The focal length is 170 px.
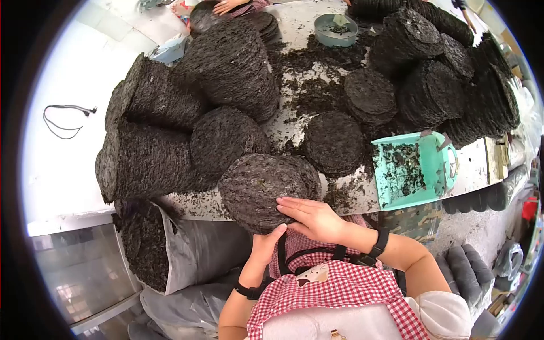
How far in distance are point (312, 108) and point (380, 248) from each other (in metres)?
0.514

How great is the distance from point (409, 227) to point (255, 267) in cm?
74.6

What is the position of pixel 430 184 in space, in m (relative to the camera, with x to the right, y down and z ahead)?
(0.539, 0.034, 0.495)

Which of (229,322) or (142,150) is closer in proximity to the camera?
(229,322)

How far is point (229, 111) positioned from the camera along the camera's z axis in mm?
444

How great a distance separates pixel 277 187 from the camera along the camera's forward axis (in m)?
0.406

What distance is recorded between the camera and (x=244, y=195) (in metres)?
0.359

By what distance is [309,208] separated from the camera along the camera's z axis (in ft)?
1.109

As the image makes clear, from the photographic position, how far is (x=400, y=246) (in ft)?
0.944

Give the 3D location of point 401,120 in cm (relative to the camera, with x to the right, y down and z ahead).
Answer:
(42.7, -20.7, 53.0)

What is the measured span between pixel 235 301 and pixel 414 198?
25.87 inches

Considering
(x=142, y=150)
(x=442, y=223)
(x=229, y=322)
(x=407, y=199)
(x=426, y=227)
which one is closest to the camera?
(x=229, y=322)

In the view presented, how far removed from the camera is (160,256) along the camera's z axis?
0.548 metres

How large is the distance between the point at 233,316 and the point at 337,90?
77.8cm

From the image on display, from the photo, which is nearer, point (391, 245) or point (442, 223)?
point (391, 245)

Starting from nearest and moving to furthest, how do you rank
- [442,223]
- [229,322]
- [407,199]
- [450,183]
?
[229,322] → [450,183] → [407,199] → [442,223]

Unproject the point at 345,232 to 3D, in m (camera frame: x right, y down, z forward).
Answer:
(0.116, 0.116, 0.323)

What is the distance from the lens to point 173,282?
54.4 centimetres

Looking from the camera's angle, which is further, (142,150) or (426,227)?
(426,227)

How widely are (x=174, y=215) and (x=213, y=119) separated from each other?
561 millimetres

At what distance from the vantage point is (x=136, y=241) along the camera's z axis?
1.584ft

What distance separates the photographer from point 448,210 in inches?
39.34

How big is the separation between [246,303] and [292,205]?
24.6 cm
